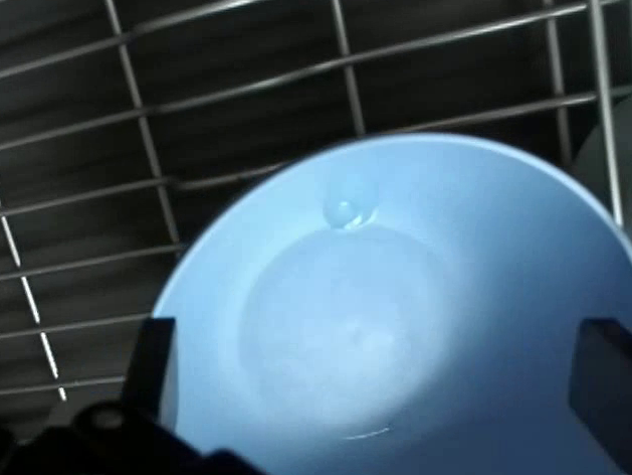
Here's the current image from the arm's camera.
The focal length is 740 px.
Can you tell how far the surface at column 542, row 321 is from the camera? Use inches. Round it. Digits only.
10
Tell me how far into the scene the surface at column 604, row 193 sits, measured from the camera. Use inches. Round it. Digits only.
10
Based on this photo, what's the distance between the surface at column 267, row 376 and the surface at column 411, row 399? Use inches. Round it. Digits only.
2
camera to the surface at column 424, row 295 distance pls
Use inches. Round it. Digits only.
11
